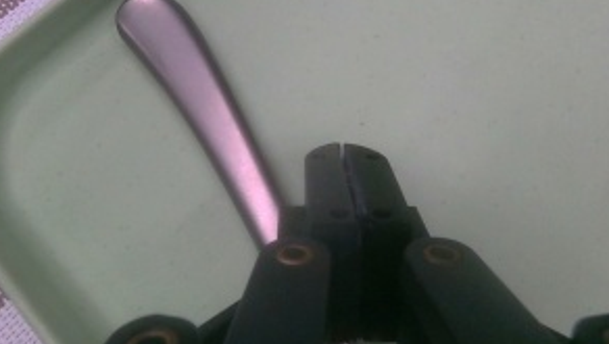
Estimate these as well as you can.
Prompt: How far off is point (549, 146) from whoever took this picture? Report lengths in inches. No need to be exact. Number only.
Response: 5

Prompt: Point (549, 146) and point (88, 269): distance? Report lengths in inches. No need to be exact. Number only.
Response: 5

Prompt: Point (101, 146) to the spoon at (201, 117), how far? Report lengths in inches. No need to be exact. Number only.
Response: 1

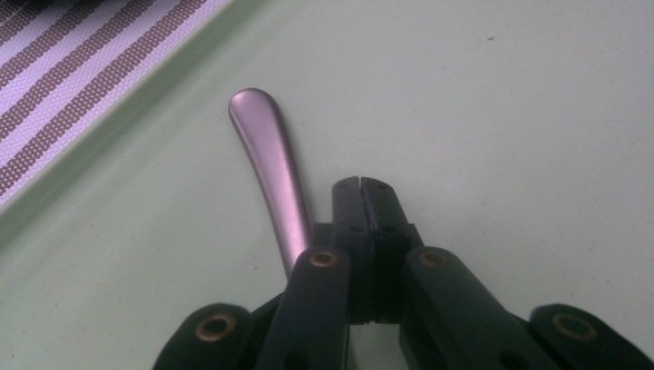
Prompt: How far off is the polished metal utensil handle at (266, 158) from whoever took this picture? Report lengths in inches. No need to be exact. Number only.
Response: 5

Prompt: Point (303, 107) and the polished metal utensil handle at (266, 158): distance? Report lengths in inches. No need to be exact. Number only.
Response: 1

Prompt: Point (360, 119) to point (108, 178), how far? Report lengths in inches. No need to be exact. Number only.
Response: 4

